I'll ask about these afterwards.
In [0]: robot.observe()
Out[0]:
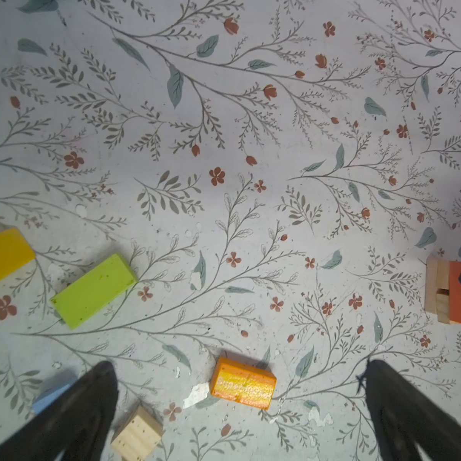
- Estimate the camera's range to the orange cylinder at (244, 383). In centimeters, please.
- approx. 23.9 cm
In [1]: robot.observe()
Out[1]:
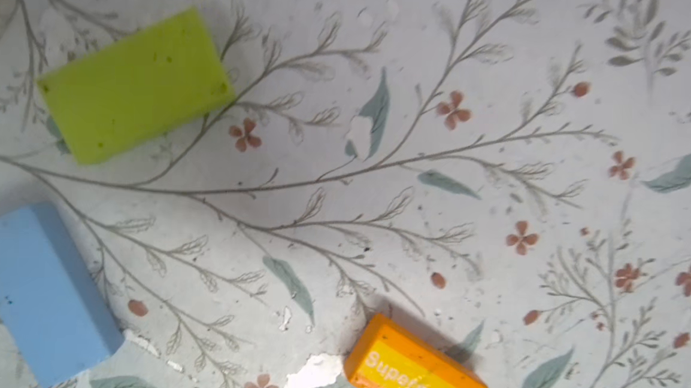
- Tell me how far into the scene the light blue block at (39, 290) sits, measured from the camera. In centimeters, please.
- approx. 14.8 cm
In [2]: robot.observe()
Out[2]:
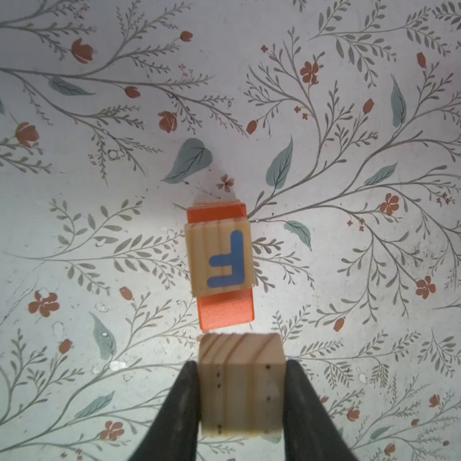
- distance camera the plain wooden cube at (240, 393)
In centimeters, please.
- approx. 8.3 cm
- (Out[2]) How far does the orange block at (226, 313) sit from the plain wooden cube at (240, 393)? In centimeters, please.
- approx. 5.4 cm
